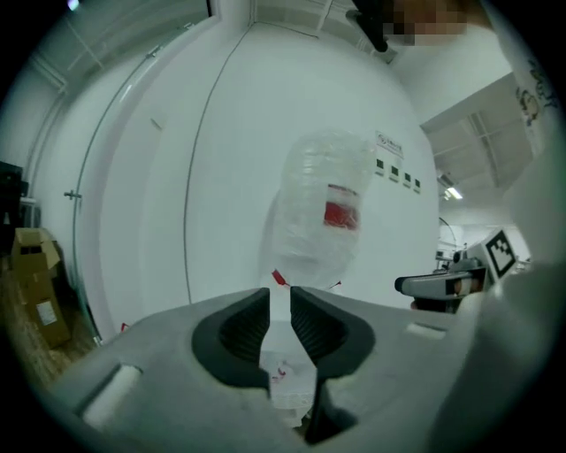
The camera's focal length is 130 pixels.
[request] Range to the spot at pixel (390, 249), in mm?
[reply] Depth: 615 mm.
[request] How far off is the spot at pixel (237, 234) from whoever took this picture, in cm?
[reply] The depth is 50.9 cm.
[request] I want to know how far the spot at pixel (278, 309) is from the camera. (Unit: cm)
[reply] 52.2 cm, roughly.
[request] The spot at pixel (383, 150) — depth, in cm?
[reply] I'd estimate 62.5 cm.
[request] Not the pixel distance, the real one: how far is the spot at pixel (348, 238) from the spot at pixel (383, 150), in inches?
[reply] Approximately 28.4 in.
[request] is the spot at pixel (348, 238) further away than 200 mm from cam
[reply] Yes.
